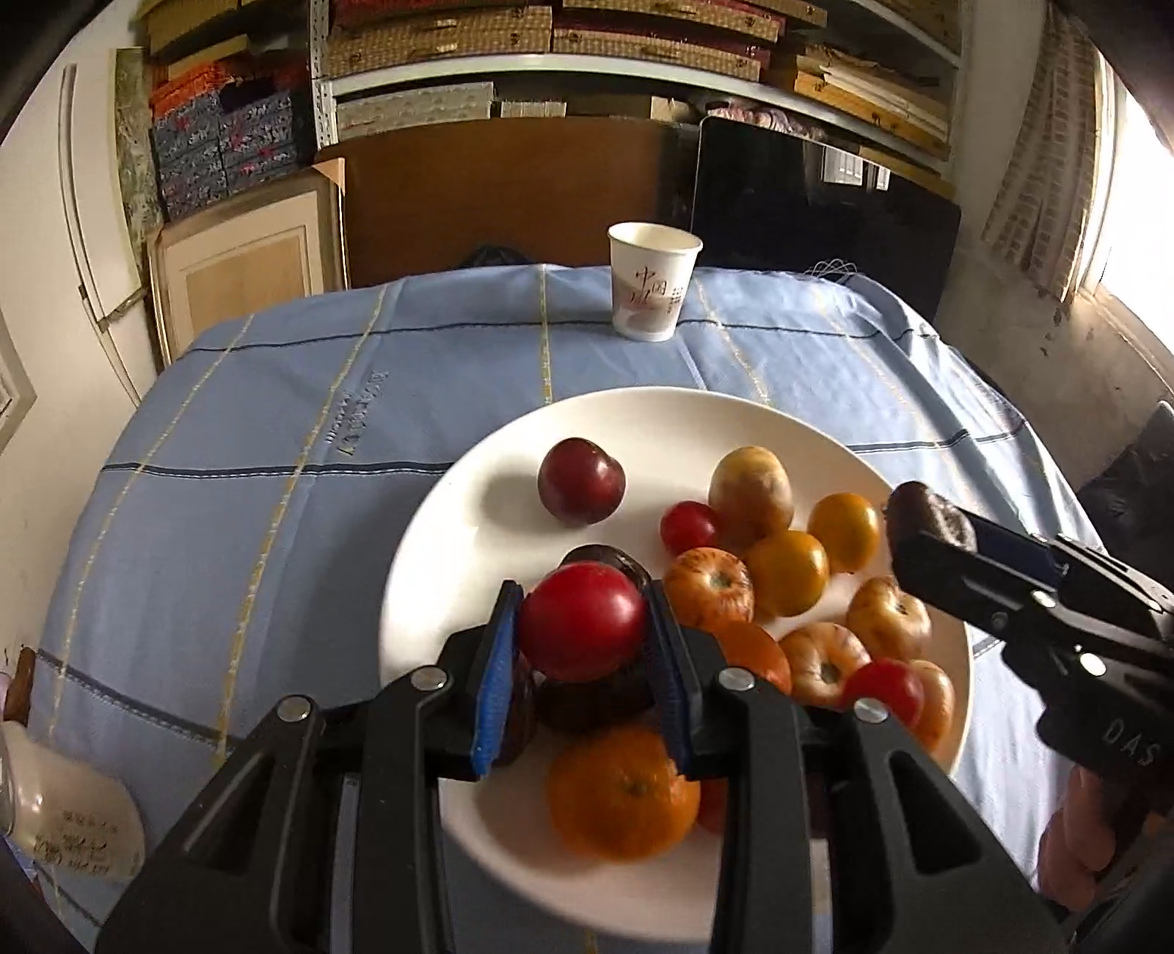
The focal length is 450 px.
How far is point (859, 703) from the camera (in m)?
0.065
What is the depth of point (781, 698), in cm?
7.0
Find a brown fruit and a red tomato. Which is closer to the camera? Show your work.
Brown fruit: at (752, 501), depth ~ 18.5 cm
Red tomato: at (580, 624), depth ~ 10.3 cm
Depths: 10.3 < 18.5
Closer: red tomato
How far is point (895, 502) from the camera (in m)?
0.118
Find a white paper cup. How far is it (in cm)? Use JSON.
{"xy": [654, 260], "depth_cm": 29.5}
